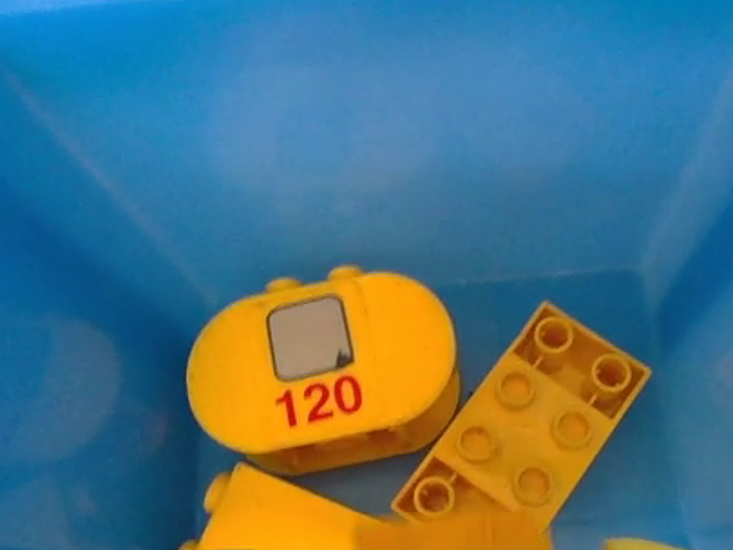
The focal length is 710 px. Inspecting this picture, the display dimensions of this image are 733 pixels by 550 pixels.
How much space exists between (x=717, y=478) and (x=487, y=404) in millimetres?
53

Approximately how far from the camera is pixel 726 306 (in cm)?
13.8

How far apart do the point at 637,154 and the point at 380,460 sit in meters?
0.098

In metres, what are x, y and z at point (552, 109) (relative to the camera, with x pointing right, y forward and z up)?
(0.035, 0.130, 0.031)

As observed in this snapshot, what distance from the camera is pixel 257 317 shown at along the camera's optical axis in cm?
17.2

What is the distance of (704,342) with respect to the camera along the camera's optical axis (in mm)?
150

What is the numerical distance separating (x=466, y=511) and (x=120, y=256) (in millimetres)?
95

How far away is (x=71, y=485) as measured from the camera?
0.440 feet

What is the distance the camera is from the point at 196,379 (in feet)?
0.549

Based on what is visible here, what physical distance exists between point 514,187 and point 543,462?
0.062 meters

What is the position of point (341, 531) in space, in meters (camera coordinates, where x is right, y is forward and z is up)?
(-0.005, 0.148, -0.054)

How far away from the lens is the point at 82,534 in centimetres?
13.6

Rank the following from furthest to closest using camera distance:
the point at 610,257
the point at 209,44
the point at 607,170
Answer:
the point at 610,257 > the point at 607,170 > the point at 209,44

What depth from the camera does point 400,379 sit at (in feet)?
0.524

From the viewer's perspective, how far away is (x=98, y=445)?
0.144 meters

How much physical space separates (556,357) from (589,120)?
0.196 ft

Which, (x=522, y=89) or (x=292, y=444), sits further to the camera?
(x=292, y=444)

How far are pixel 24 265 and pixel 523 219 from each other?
103mm

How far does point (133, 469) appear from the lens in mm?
156

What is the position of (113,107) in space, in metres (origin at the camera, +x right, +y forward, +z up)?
(-0.045, 0.131, 0.030)

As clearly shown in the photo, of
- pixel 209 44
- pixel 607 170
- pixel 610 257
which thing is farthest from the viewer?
pixel 610 257

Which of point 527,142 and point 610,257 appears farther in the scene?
point 610,257

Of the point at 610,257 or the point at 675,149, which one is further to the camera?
the point at 610,257
